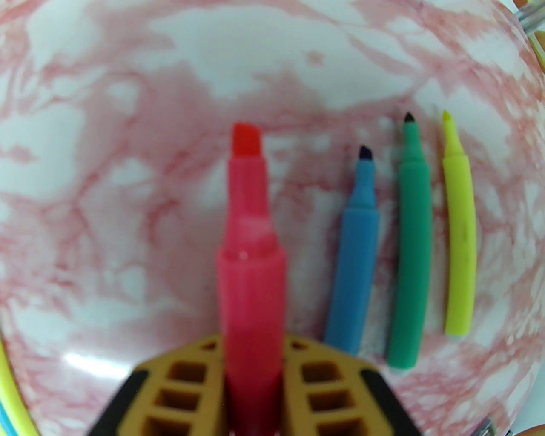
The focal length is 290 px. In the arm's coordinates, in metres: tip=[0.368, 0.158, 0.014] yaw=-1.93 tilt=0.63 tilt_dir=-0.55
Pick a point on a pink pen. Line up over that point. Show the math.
Pink pen: pixel (252, 261)
Where the gripper would land: (261, 347)
Offset right in the image ≈ -0.008 m
Offset up in the image ≈ 0.033 m
Image right, in the arm's axes = (cos(yaw), sin(yaw)) = (cos(-1.93), sin(-1.93)) = (-0.352, -0.936)
Image up, in the arm's axes = (-sin(yaw), cos(yaw)) = (0.936, -0.352)
Move = offset right × image right + offset up × image up = -0.008 × (-0.352, -0.936) + 0.033 × (0.936, -0.352) = (0.034, -0.004) m
Goal = tip + move = (0.368, 0.158) + (0.034, -0.004) = (0.402, 0.154) m
Length of the move = √(0.034² + (-0.004)²) = 0.034 m
Lined up already (within 0.02 m)? 0.034 ≥ 0.02, so no
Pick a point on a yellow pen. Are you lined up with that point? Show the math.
Yellow pen: pixel (460, 197)
Where the gripper would land: (261, 347)
Offset right in the image ≈ 0.097 m
Offset up in the image ≈ 0.055 m
Image right, in the arm's axes = (cos(yaw), sin(yaw)) = (cos(-1.93), sin(-1.93)) = (-0.352, -0.936)
Image up, in the arm's axes = (-sin(yaw), cos(yaw)) = (0.936, -0.352)
Move = offset right × image right + offset up × image up = 0.097 × (-0.352, -0.936) + 0.055 × (0.936, -0.352) = (0.017, -0.110) m
Goal = tip + move = (0.368, 0.158) + (0.017, -0.110) = (0.385, 0.048) m
Length of the move = √(0.017² + (-0.110)²) = 0.111 m
Lined up (within 0.02 m)? 0.111 ≥ 0.02, so no
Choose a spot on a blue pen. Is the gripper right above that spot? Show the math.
Blue pen: pixel (356, 258)
Where the gripper would land: (261, 347)
Offset right in the image ≈ 0.034 m
Offset up in the image ≈ 0.031 m
Image right, in the arm's axes = (cos(yaw), sin(yaw)) = (cos(-1.93), sin(-1.93)) = (-0.352, -0.936)
Image up, in the arm's axes = (-sin(yaw), cos(yaw)) = (0.936, -0.352)
Move = offset right × image right + offset up × image up = 0.034 × (-0.352, -0.936) + 0.031 × (0.936, -0.352) = (0.017, -0.043) m
Goal = tip + move = (0.368, 0.158) + (0.017, -0.043) = (0.385, 0.115) m
Length of the move = √(0.017² + (-0.043)²) = 0.046 m
Lined up (within 0.02 m)? 0.046 ≥ 0.02, so no
